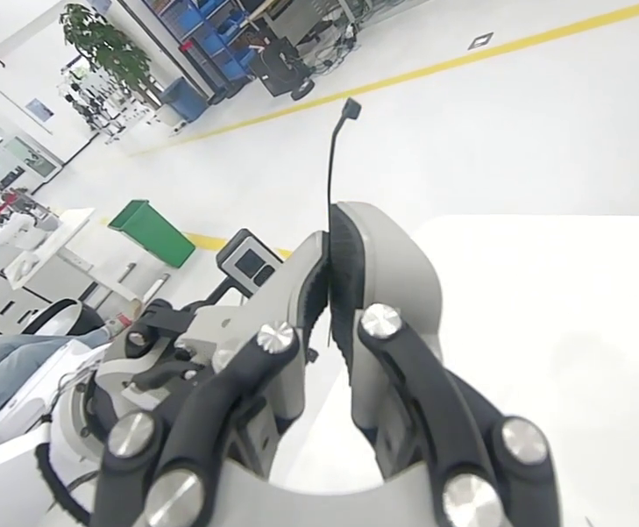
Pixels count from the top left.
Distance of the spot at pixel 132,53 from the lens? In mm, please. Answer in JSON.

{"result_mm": 4573}

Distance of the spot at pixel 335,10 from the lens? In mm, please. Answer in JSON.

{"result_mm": 3745}

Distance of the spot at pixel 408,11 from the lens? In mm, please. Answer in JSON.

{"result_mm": 3181}

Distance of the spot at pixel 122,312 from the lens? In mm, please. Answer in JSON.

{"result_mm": 2572}

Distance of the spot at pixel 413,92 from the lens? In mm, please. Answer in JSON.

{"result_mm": 2312}

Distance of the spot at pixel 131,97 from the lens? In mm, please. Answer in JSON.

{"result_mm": 5315}

